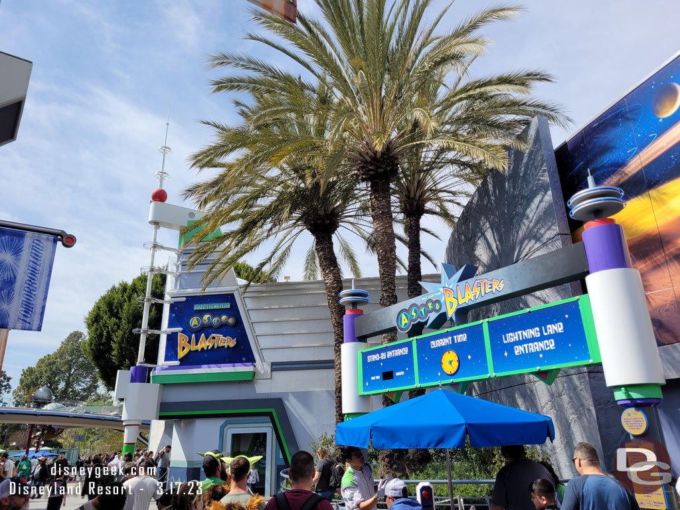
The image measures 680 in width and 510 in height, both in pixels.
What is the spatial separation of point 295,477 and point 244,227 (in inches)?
468

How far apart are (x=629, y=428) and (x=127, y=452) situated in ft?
55.1

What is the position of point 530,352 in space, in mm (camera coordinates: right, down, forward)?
(3006, 1537, 7801)

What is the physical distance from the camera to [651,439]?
651cm

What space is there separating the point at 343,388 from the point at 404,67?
25.7ft

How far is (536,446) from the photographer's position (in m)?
10.5

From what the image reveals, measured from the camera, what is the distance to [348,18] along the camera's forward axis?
40.0 ft

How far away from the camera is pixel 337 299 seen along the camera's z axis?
15.7 metres

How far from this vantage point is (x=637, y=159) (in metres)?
9.34

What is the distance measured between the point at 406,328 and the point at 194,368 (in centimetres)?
1092

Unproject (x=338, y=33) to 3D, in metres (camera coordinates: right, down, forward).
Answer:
(-0.04, -5.49, 12.24)

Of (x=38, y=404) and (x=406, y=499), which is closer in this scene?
(x=406, y=499)

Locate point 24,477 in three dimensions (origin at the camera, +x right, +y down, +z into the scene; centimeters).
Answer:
(-1082, 763, 1695)

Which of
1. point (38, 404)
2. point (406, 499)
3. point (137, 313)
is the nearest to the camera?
point (406, 499)

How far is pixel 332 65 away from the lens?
12148 mm

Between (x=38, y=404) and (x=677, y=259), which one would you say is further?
(x=38, y=404)

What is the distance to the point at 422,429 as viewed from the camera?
5.54m

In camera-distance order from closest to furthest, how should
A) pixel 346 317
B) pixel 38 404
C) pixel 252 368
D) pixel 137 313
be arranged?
1. pixel 346 317
2. pixel 252 368
3. pixel 137 313
4. pixel 38 404

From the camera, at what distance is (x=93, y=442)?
181ft

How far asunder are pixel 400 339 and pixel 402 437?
12.3m

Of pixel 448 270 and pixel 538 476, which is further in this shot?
pixel 448 270

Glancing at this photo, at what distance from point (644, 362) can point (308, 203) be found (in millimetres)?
10305

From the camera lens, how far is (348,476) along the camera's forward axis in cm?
598
